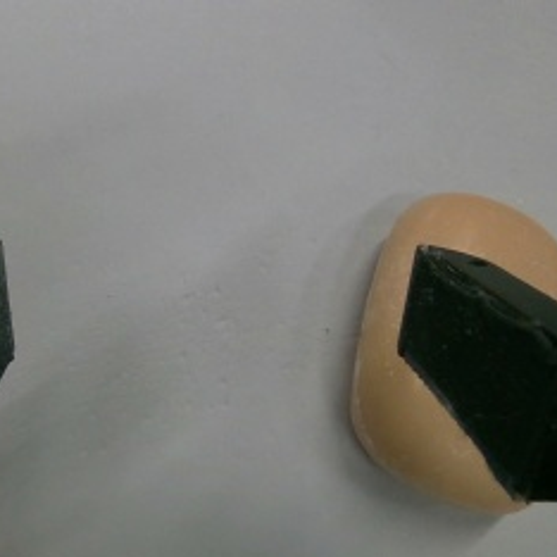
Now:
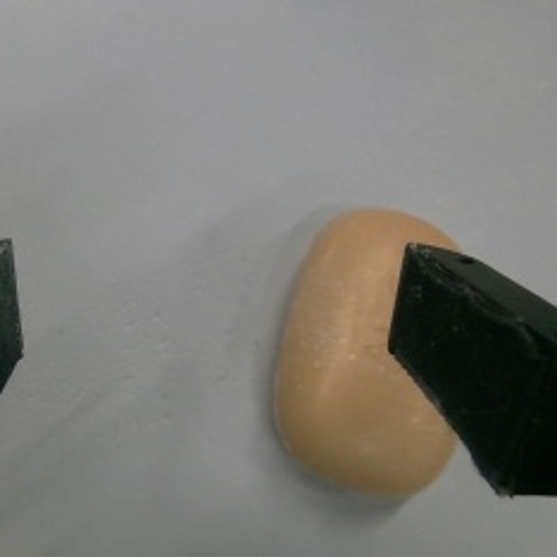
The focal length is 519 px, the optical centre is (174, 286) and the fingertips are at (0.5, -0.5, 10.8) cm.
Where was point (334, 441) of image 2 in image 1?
[429, 438]
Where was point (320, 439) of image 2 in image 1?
[412, 435]
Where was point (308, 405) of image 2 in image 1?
[398, 396]
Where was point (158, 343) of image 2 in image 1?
[218, 321]
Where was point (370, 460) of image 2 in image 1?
[468, 464]
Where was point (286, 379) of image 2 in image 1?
[369, 367]
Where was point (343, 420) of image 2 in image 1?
[435, 417]
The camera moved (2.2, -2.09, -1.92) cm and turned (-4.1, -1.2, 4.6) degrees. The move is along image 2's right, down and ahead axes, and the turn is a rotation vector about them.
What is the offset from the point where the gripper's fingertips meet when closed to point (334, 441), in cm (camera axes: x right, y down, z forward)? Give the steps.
Match in image 1: (429, 438)
Lens distortion: small
With the camera's turn undone = (429, 438) rotated by (4.1, 1.2, -4.6) degrees = (448, 379)
Disparity in x = 448 - 334 = 114 px
Pixels from centre = 448 - 174 = 274 px
Depth = (focal length * move right - pixels from centre * move ahead) / disparity = (519 * 2.2 - 274 * (-1.92)) / 114 = (1141.8 - (-526.08)) / 114 = 1667.88 / 114 = 14.6 cm
Right of the camera = (x - centre x) * depth / focal length = (334 - 174) * 14.6 / 519 = 4.5 cm
Down from the camera = (y - centre y) * depth / focal length = (441 - 286) * 14.6 / 519 = 4.4 cm
Offset = (right, down, depth) - fingertips = (4.5, 4.4, 14.6) - (0.5, -0.5, 10.8) = (4.0, 4.9, 3.8) cm
If I closed now, would that point be between the fingertips? no
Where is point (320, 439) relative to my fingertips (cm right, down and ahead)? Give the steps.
Match in image 1: (412, 435)
Lens distortion: small
With the camera's turn undone = (412, 435) rotated by (4.1, 1.2, -4.6) degrees = (431, 377)
Disparity in x = 431 - 320 = 111 px
Pixels from centre = 431 - 174 = 257 px
Depth = (focal length * move right - pixels from centre * move ahead) / disparity = (519 * 2.2 - 257 * (-1.92)) / 111 = (1141.8 - (-493.44)) / 111 = 1635.24 / 111 = 14.7 cm
Right of the camera = (x - centre x) * depth / focal length = (320 - 174) * 14.7 / 519 = 4.1 cm
Down from the camera = (y - centre y) * depth / focal length = (439 - 286) * 14.7 / 519 = 4.3 cm
Offset = (right, down, depth) - fingertips = (4.1, 4.3, 14.7) - (0.5, -0.5, 10.8) = (3.6, 4.8, 3.9) cm
If I closed now, would that point be between the fingertips? no
